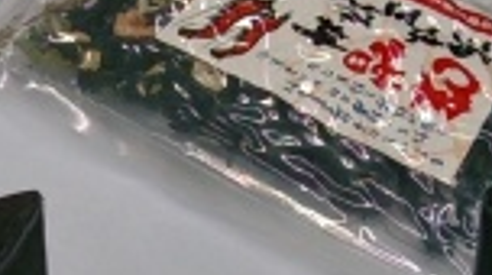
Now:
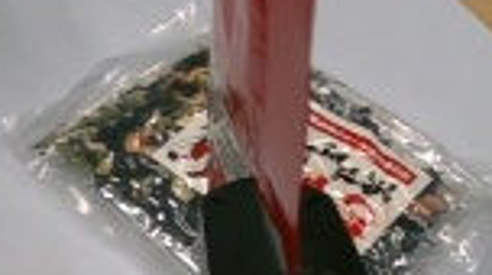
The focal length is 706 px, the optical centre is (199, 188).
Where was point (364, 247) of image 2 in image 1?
[478, 122]
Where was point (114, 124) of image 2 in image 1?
[92, 5]
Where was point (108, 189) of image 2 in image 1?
[102, 88]
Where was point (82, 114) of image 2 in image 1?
[43, 1]
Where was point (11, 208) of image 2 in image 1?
out of view
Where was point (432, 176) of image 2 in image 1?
out of view
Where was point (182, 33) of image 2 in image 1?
out of view
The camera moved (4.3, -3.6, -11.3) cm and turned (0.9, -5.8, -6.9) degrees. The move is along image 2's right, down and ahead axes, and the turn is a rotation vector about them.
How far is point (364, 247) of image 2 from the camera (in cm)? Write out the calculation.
Same point in image 1: (478, 122)
Lens distortion: small
Without the rotation = (478, 122) rotated by (-0.9, 5.8, 6.9) degrees = (570, 170)
Disparity in x = 570 - 364 = 206 px
Pixels from centre = 570 - 199 = 371 px
Depth = (focal length * move right - pixels from centre * move ahead) / disparity = (706 * 4.3 - 371 * (-11.3)) / 206 = (3035.8 - (-4192.3)) / 206 = 7228.1 / 206 = 35.1 cm
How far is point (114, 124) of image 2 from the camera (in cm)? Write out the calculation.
Same point in image 1: (92, 5)
Lens distortion: small
Without the rotation = (92, 5) rotated by (-0.9, 5.8, 6.9) degrees = (186, 11)
Disparity in y = 11 - 124 = -113 px
Pixels from centre = 11 - 188 = -177 px
Depth = (focal length * move down - pixels from centre * move ahead) / disparity = (706 * (-3.6) - (-177) * (-11.3)) / (-113) = (-2541.6 - 2000.1) / (-113) = -4541.7 / (-113) = 40.2 cm
